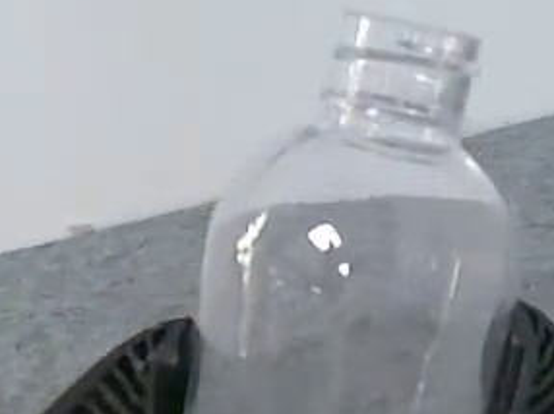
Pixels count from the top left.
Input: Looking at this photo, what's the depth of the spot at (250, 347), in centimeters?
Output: 12.1
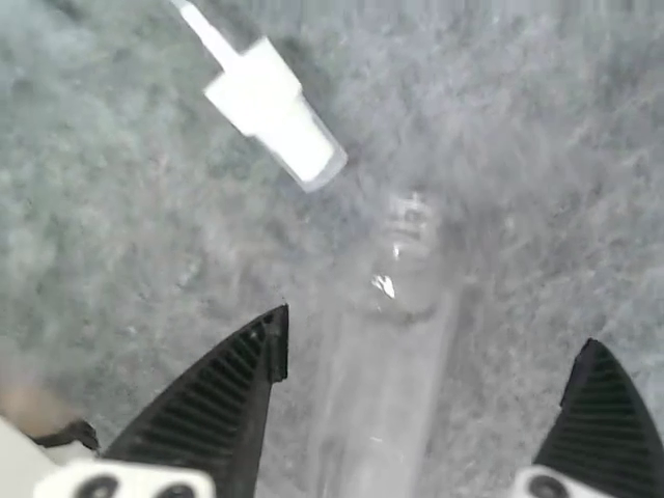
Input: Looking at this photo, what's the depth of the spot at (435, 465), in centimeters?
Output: 21.4
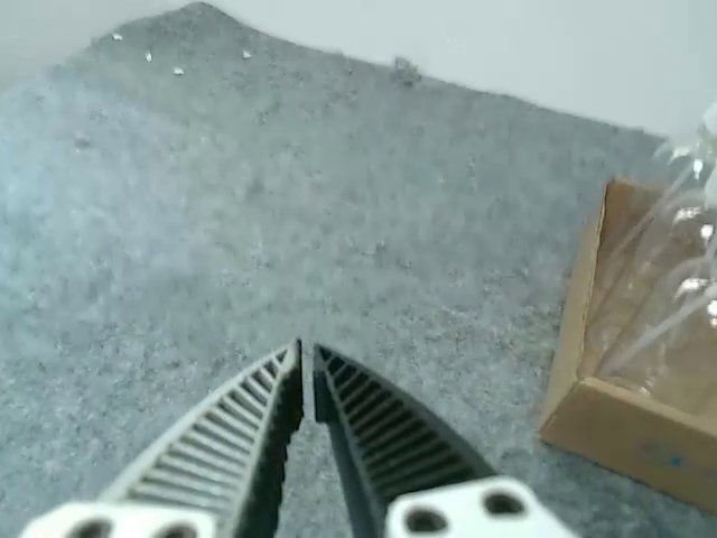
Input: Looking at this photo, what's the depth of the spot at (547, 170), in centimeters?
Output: 41.8
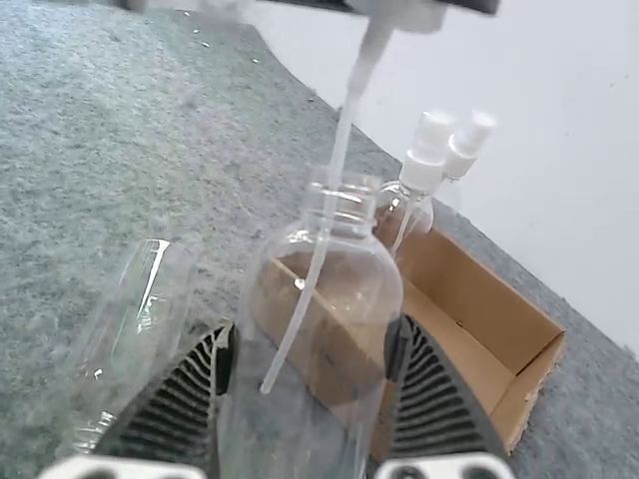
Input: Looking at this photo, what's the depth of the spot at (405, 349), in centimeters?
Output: 12.0
